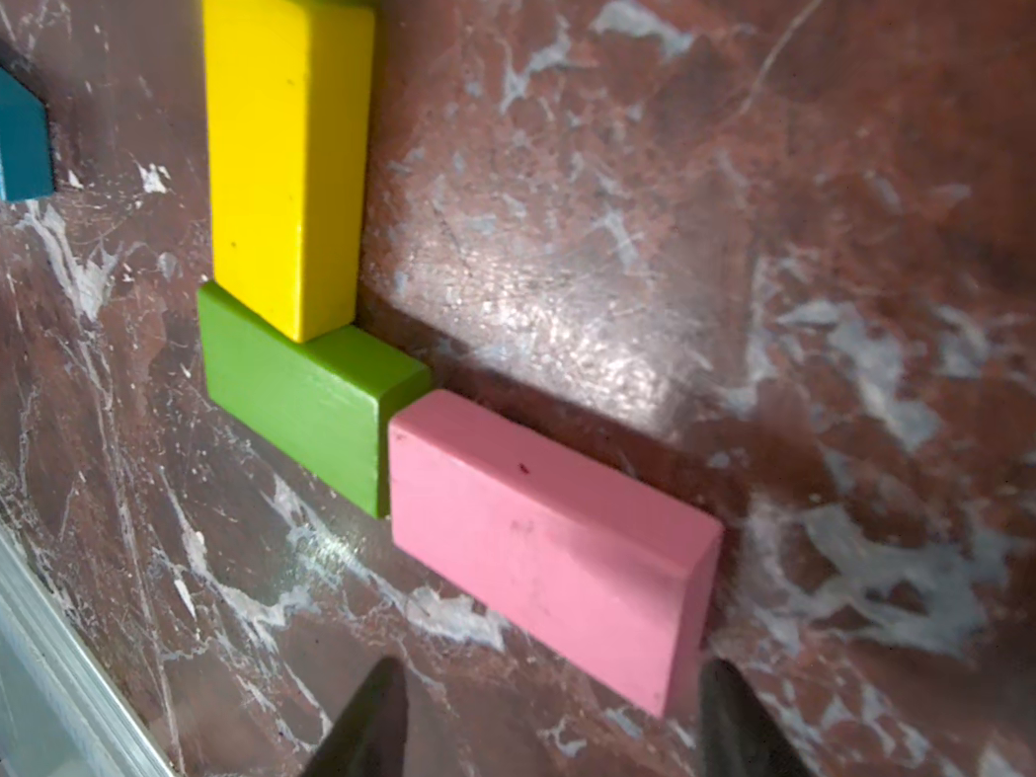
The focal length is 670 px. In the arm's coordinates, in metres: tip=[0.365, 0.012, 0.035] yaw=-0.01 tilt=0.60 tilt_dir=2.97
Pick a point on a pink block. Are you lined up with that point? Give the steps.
Pink block: pixel (551, 562)
Spot straight below the gripper: (603, 617)
Offset right in the image ~ -0.010 m
Offset up in the image ~ 0.006 m
Image right, in the arm's axes = (cos(yaw), sin(yaw)) = (cos(-0.01), sin(-0.01)) = (1.000, -0.010)
Image up, in the arm's axes = (-sin(yaw), cos(yaw)) = (0.010, 1.000)
Move = offset right * image right + offset up * image up = -0.010 * (1.000, -0.010) + 0.006 * (0.010, 1.000) = (-0.010, 0.006) m
New position = tip + move = (0.365, 0.012) + (-0.010, 0.006) = (0.355, 0.018) m
Length of the move = sqrt((-0.010)**2 + 0.006**2) = 0.012 m
Lined up (within 0.02 m)? 0.012 < 0.02, so yes
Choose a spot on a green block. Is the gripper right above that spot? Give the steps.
Green block: pixel (310, 398)
Spot straight below the gripper: (603, 617)
Offset right in the image ~ -0.069 m
Offset up in the image ~ 0.015 m
Image right, in the arm's axes = (cos(yaw), sin(yaw)) = (cos(-0.01), sin(-0.01)) = (1.000, -0.010)
Image up, in the arm's axes = (-sin(yaw), cos(yaw)) = (0.010, 1.000)
Move = offset right * image right + offset up * image up = -0.069 * (1.000, -0.010) + 0.015 * (0.010, 1.000) = (-0.069, 0.016) m
New position = tip + move = (0.365, 0.012) + (-0.069, 0.016) = (0.296, 0.028) m
Length of the move = sqrt((-0.069)**2 + 0.016**2) = 0.071 m
Lined up (within 0.02 m)? 0.071 >= 0.02, so no
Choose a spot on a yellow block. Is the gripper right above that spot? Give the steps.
Yellow block: pixel (284, 152)
Spot straight below the gripper: (603, 617)
Offset right in the image ~ -0.068 m
Offset up in the image ~ 0.062 m
Image right, in the arm's axes = (cos(yaw), sin(yaw)) = (cos(-0.01), sin(-0.01)) = (1.000, -0.010)
Image up, in the arm's axes = (-sin(yaw), cos(yaw)) = (0.010, 1.000)
Move = offset right * image right + offset up * image up = -0.068 * (1.000, -0.010) + 0.062 * (0.010, 1.000) = (-0.067, 0.063) m
New position = tip + move = (0.365, 0.012) + (-0.067, 0.063) = (0.298, 0.075) m
Length of the move = sqrt((-0.067)**2 + 0.063**2) = 0.092 m
Lined up (within 0.02 m)? 0.092 >= 0.02, so no
